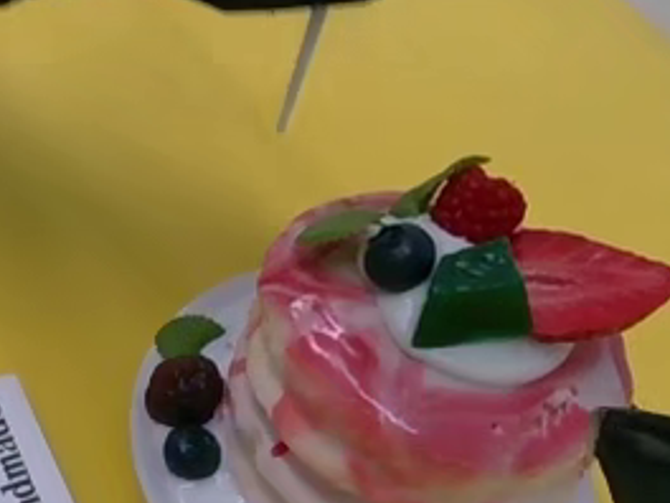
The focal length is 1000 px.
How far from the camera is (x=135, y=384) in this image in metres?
0.26

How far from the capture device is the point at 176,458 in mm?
237

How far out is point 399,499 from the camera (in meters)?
0.21

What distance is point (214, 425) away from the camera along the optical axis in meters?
0.25

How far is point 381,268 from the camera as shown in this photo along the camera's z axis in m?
0.21

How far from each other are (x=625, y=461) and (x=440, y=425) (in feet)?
0.31

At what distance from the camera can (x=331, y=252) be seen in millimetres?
225

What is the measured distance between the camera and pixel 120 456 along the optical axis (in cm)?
25.0

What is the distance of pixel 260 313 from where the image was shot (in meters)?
0.22

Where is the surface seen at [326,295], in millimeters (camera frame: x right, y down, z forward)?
(-2, 10, 215)

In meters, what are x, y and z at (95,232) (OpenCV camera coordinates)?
(-0.074, -0.006, 0.303)

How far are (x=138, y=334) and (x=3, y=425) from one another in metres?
0.05

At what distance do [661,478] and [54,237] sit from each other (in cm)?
23.6

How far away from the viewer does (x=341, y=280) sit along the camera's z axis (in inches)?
8.58

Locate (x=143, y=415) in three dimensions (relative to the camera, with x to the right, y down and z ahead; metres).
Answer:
(-0.049, 0.042, 0.249)
